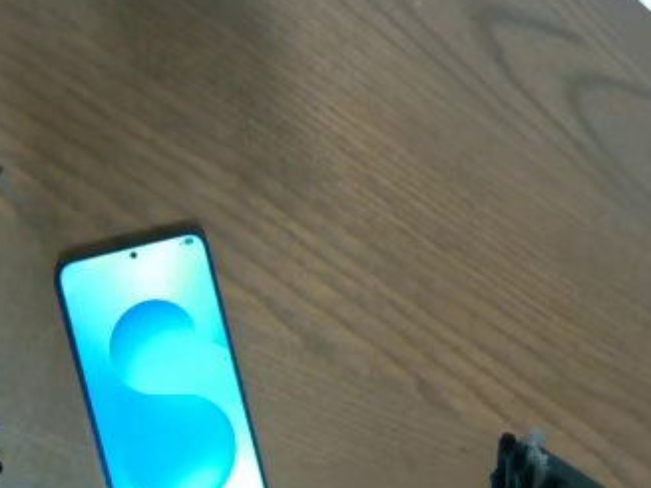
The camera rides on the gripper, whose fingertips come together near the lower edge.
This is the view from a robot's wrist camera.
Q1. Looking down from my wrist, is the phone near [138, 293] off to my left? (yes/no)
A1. Yes.

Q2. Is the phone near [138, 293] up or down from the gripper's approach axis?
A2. Down.

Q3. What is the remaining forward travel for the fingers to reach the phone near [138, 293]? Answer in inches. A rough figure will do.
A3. Approximately 8 in.

